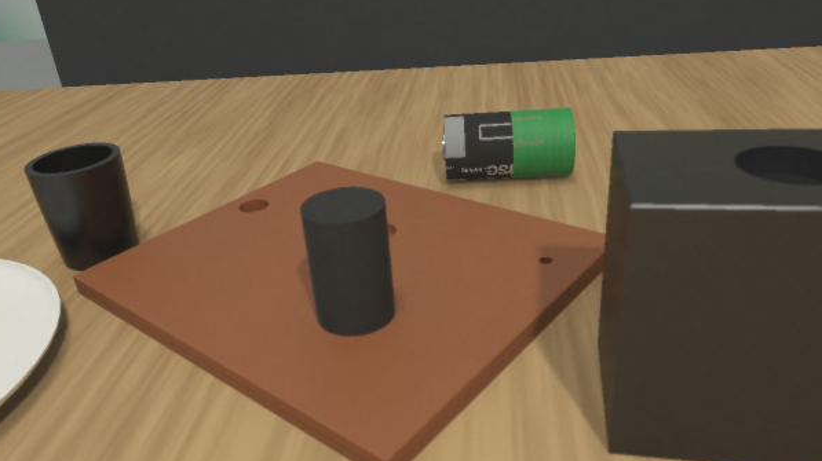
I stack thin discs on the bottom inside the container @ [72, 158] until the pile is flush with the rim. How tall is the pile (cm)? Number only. 4
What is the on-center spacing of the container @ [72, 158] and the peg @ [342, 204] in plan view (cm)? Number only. 14
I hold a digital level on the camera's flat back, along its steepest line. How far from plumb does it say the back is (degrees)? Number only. 27
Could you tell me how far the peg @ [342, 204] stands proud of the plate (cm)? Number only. 4
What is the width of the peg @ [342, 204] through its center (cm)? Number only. 3
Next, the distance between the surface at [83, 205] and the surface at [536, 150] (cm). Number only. 20
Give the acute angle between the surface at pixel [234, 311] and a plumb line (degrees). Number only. 90
